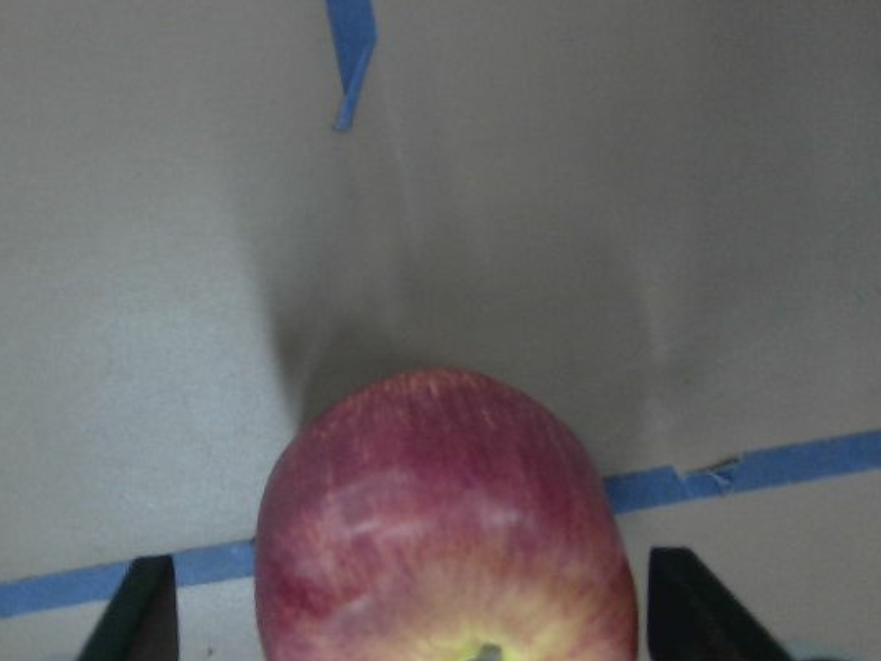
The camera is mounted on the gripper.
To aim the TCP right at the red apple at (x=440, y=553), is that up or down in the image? up
